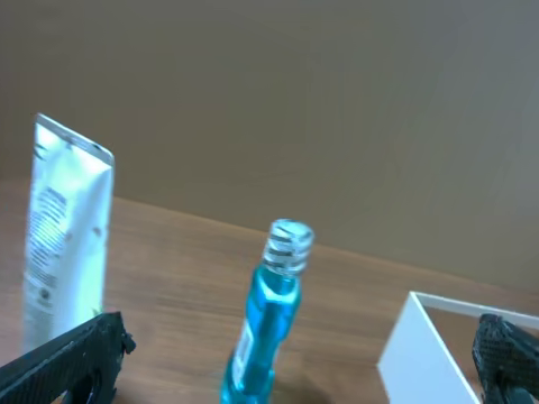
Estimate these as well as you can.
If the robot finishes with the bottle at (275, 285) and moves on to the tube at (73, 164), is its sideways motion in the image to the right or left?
left

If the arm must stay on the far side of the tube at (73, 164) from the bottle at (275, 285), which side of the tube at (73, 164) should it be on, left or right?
left

